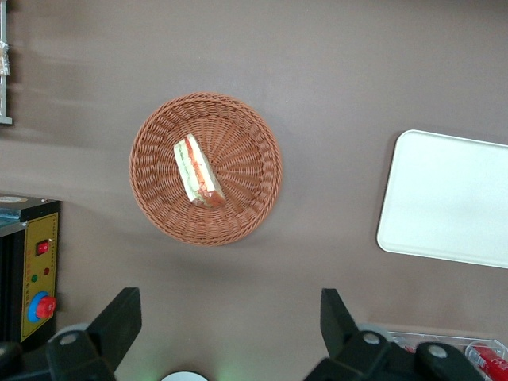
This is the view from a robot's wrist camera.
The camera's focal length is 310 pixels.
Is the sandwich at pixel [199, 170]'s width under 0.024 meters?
No
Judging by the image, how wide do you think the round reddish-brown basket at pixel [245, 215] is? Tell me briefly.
Approximately 0.291 meters.
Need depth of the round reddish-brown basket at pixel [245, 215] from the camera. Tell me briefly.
Roughly 0.634 meters from the viewpoint.
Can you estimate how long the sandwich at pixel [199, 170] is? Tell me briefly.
0.142 meters end to end.
